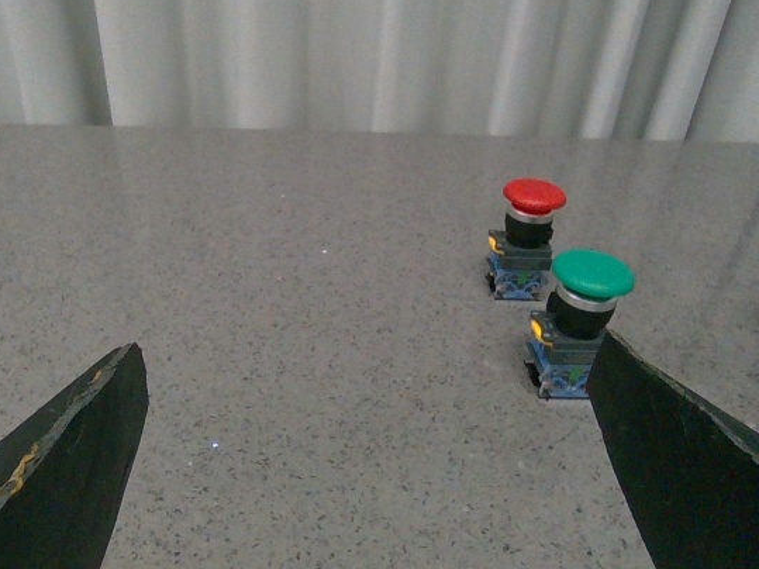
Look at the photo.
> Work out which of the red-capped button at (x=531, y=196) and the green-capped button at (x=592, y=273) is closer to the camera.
green-capped button
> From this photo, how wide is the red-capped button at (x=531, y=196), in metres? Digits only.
0.036
